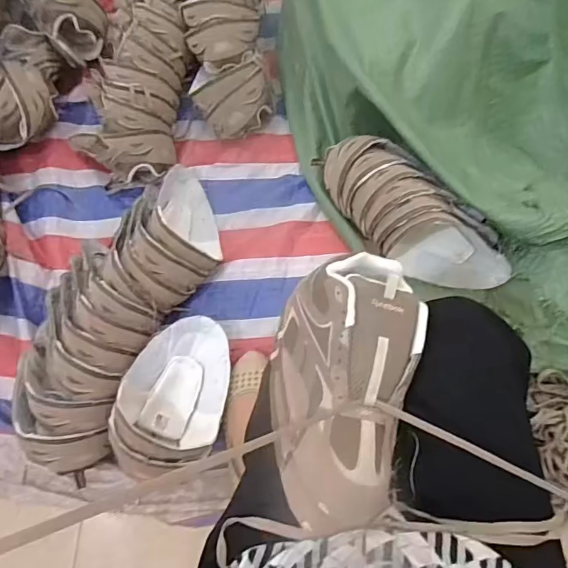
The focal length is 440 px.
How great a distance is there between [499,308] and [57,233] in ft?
2.886

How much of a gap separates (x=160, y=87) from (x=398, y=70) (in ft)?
1.560

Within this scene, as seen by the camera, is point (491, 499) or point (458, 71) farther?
point (458, 71)

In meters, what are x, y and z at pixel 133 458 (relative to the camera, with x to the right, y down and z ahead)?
(-0.231, 0.268, 0.706)

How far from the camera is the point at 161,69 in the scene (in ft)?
2.947

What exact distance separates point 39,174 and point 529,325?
3.363 ft

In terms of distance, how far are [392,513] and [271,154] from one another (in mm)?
747

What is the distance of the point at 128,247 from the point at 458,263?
2.000ft

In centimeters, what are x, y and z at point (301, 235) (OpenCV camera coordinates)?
(3.6, -10.1, 90.5)

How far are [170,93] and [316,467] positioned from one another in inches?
32.55

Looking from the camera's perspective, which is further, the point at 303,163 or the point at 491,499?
the point at 303,163

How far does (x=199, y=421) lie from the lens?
2.509 feet

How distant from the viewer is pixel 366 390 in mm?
402

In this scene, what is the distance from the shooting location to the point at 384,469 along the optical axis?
0.409 meters

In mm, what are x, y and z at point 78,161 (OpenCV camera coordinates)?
(-469, -282, 1016)

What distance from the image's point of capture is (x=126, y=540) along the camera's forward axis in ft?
2.470

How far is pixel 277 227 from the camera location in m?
0.921

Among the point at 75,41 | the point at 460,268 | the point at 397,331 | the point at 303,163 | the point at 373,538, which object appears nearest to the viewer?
the point at 373,538

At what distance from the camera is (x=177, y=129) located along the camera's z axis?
983mm

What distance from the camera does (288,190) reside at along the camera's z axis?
923mm

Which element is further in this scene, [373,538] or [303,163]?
[303,163]

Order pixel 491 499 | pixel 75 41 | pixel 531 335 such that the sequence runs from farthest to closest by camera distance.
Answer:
pixel 75 41
pixel 531 335
pixel 491 499

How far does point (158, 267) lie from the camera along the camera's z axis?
773mm
